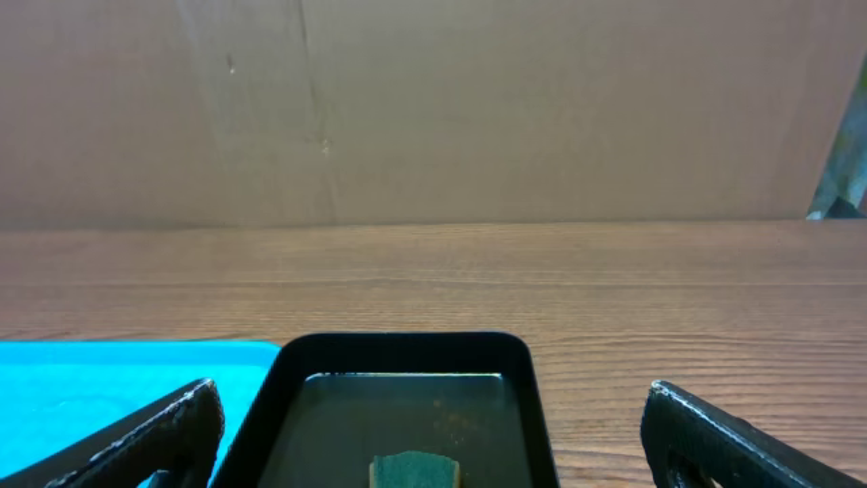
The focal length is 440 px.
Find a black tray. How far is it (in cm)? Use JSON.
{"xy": [369, 395], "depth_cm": 33.8}
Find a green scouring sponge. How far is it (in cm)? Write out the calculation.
Position in the image: (420, 462)
Edges: (370, 469), (458, 469)
Size in the image = 458 - 370 = 88 px
Real size ≈ 5.1 cm
Distance = focal length * real size / size in the image = 440 * 5.1 / 88 = 25.5 cm
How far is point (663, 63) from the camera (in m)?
0.530
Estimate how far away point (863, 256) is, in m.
0.502
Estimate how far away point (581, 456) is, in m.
0.287
